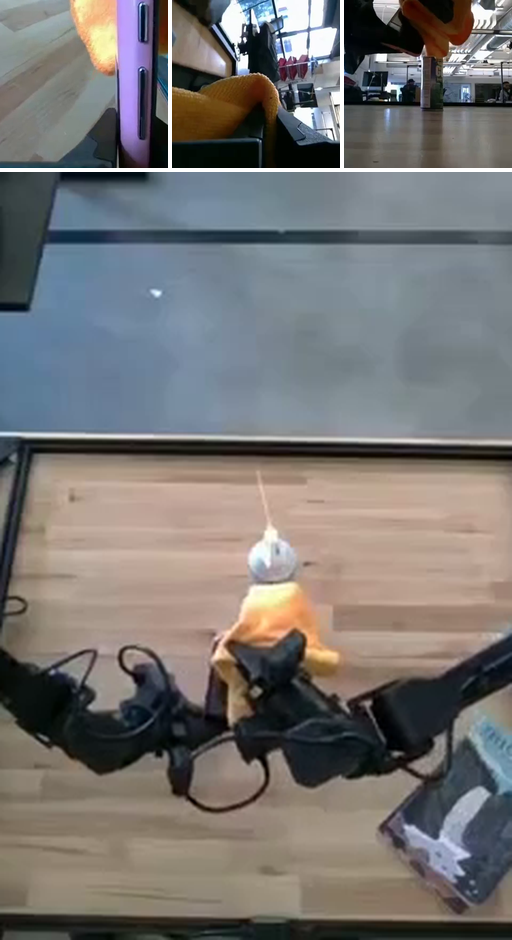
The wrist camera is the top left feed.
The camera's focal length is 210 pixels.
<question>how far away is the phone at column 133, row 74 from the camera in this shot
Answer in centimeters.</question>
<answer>6.6 cm</answer>
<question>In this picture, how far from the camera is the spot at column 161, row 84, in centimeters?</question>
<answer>38.9 cm</answer>
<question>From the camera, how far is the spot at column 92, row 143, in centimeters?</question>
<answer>6.8 cm</answer>
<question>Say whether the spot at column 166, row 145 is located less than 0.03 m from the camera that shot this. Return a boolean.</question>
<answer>False</answer>
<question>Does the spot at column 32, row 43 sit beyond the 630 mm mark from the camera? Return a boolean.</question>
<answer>False</answer>
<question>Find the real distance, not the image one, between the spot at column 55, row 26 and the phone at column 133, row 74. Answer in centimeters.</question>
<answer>33.4 cm</answer>
